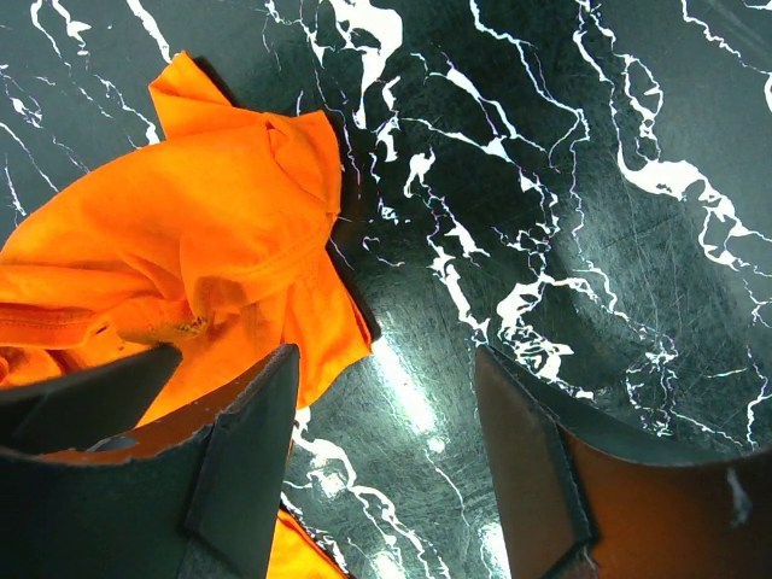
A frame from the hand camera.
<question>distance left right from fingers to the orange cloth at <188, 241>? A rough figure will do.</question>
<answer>Left: 9cm</answer>
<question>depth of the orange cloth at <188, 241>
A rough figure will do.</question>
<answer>Around 22cm</answer>
